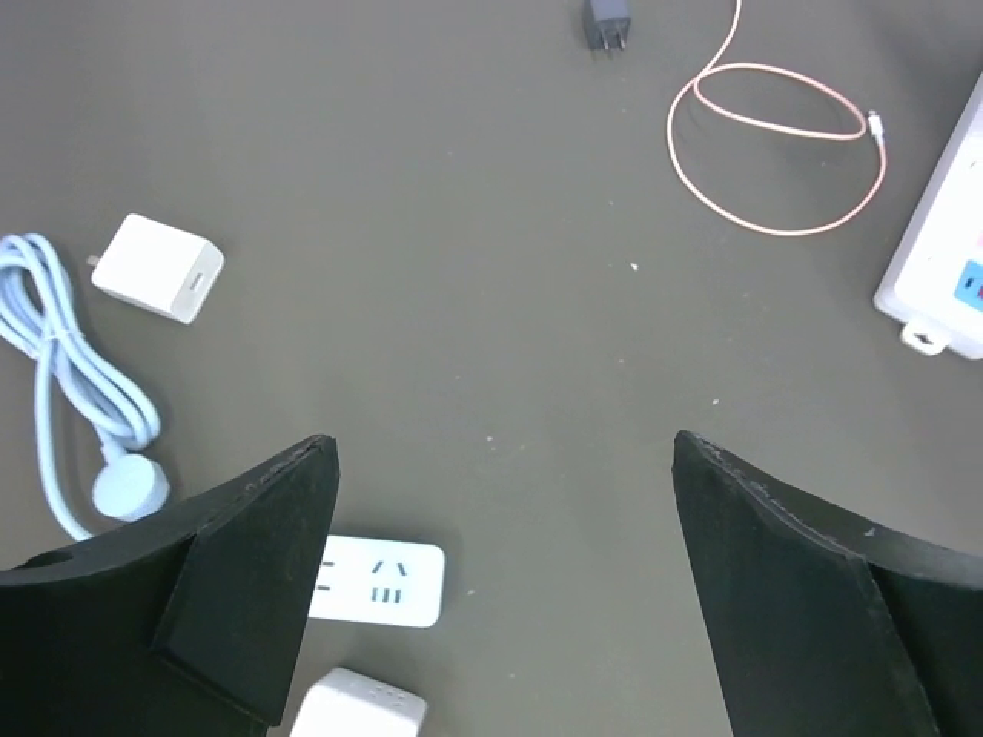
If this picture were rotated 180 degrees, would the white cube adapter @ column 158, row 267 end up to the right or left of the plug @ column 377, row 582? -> right
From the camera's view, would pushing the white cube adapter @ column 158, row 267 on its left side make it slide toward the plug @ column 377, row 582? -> yes
